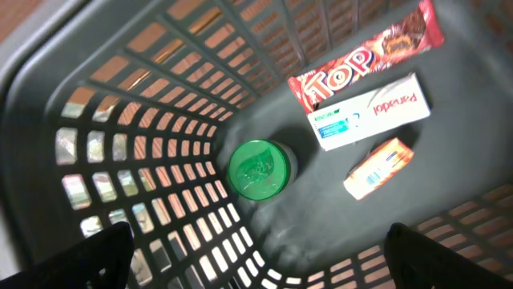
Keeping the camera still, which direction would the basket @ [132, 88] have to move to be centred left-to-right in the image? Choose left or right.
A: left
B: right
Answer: B
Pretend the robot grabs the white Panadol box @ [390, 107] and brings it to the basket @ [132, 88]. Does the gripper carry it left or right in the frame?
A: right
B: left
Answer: B
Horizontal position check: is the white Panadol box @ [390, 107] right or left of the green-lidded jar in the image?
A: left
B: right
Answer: B
